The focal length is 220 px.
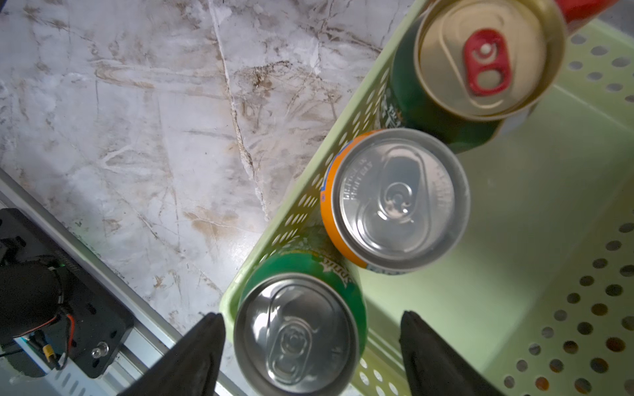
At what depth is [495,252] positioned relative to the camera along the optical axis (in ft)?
0.62

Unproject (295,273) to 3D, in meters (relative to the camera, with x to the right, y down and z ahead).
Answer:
(-0.007, 0.031, 0.097)

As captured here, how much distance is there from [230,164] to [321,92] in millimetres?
112

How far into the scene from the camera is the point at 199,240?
228 millimetres

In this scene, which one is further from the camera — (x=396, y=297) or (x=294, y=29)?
(x=294, y=29)

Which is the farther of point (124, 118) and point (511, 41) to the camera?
point (124, 118)

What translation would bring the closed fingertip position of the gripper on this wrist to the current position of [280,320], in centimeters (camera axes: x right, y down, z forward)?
(-1.5, -0.1, 0.1)

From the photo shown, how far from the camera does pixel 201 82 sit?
0.762 feet

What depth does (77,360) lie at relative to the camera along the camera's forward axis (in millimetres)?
229

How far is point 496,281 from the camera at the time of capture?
188 millimetres

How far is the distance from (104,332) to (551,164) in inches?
17.35

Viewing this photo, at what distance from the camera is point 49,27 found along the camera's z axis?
0.26 m

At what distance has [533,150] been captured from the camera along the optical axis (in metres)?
0.19

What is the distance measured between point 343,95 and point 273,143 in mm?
80

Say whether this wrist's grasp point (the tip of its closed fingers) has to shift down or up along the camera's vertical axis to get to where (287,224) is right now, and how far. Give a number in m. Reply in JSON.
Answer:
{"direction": "up", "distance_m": 0.034}

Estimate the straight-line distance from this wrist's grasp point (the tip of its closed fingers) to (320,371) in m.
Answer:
0.02

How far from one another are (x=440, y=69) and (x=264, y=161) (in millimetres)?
164

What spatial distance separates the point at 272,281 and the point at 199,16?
273mm

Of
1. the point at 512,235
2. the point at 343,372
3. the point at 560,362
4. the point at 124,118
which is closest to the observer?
the point at 343,372

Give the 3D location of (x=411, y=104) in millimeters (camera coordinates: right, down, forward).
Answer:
(44, -39, 99)

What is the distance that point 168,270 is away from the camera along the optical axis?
0.23 metres

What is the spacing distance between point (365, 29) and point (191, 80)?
7.21 inches

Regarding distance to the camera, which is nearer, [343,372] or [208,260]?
[343,372]

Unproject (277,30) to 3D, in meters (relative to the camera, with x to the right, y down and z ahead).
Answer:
(-0.034, -0.156, 0.223)

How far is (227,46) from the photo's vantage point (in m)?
0.23

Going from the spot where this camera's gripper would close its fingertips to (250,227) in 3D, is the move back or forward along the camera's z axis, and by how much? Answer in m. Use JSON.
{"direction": "forward", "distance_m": 0.125}

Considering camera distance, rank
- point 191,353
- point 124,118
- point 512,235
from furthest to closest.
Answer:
point 124,118 → point 512,235 → point 191,353
